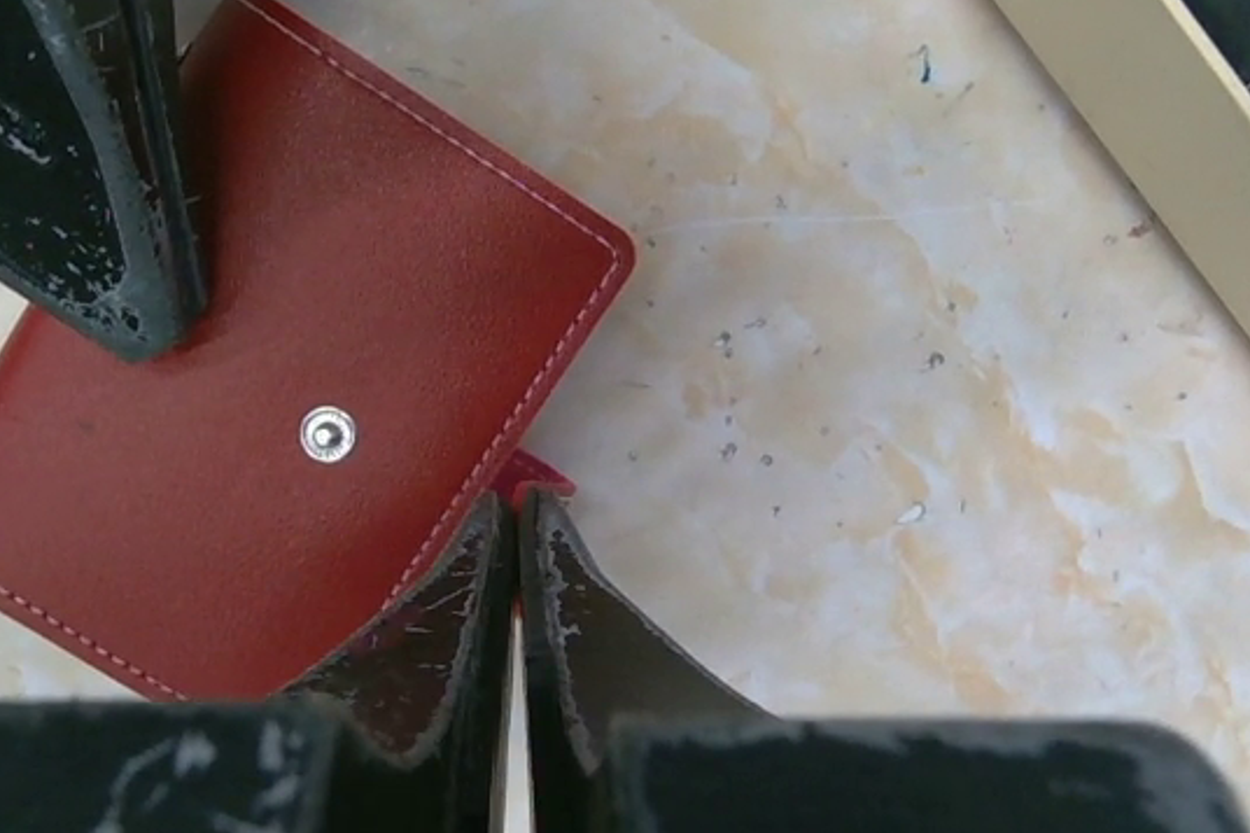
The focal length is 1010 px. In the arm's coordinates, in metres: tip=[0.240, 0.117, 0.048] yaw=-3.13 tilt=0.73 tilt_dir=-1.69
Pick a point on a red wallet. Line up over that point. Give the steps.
Red wallet: at (257, 437)
Where the gripper would land: (501, 461)
Offset right in the image ~ -0.040 m
Offset up in the image ~ 0.009 m
Image right, in the arm's axes = (cos(yaw), sin(yaw)) = (cos(-3.13), sin(-3.13)) = (-1.000, -0.012)
Image up, in the arm's axes = (-sin(yaw), cos(yaw)) = (0.012, -1.000)
Move = offset right * image right + offset up * image up = -0.040 * (-1.000, -0.012) + 0.009 * (0.012, -1.000) = (0.040, -0.009) m
Goal = tip + move = (0.240, 0.117) + (0.040, -0.009) = (0.280, 0.108) m
Distance to move = sqrt(0.040**2 + (-0.009)**2) = 0.041 m
Lined up to begin with (within 0.02 m)? 0.041 >= 0.02, so no
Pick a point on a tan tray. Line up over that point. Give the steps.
Tan tray: at (1143, 157)
Where the gripper would land: (501, 461)
Offset right in the image ~ 0.110 m
Offset up in the image ~ 0.055 m
Image right, in the arm's axes = (cos(yaw), sin(yaw)) = (cos(-3.13), sin(-3.13)) = (-1.000, -0.012)
Image up, in the arm's axes = (-sin(yaw), cos(yaw)) = (0.012, -1.000)
Move = offset right * image right + offset up * image up = 0.110 * (-1.000, -0.012) + 0.055 * (0.012, -1.000) = (-0.109, -0.056) m
Goal = tip + move = (0.240, 0.117) + (-0.109, -0.056) = (0.131, 0.061) m
Distance to move = sqrt((-0.109)**2 + (-0.056)**2) = 0.123 m
Lined up to begin with (within 0.02 m)? 0.123 >= 0.02, so no
